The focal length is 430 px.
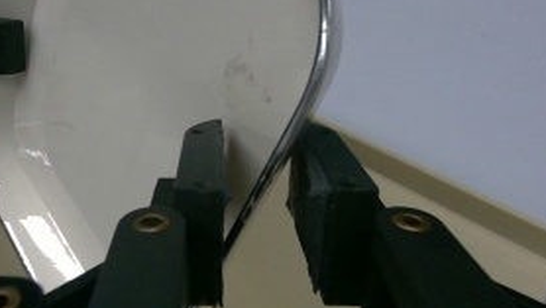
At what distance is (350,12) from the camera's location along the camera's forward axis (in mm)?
332

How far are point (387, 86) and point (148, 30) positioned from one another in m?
0.18

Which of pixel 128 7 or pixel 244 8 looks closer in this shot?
pixel 244 8

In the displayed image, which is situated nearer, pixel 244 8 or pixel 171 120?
pixel 244 8

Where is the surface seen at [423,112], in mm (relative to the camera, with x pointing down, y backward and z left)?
(-24, -258, -86)

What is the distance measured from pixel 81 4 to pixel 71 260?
101mm

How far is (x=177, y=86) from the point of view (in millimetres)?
123

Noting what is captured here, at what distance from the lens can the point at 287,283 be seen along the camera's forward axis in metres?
0.20

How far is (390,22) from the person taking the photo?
0.32 m

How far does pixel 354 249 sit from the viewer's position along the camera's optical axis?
77 mm

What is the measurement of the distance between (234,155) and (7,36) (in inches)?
4.80

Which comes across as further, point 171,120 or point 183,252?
point 171,120

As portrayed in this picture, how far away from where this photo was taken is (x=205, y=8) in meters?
0.11

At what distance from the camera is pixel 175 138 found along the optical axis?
0.409ft

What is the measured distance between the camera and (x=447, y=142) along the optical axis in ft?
0.80

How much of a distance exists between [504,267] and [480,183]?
0.146 feet

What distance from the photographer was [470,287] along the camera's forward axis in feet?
0.20

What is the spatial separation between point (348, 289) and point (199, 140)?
4.2cm

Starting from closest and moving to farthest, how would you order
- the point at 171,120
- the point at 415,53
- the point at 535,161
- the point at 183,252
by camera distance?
the point at 183,252 < the point at 171,120 < the point at 535,161 < the point at 415,53

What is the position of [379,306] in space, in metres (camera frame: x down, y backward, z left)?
(0.025, -0.073, -0.017)

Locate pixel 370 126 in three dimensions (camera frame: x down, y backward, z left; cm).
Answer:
(-1.6, -25.7, -5.6)

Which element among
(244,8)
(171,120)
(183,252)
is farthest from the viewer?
(171,120)
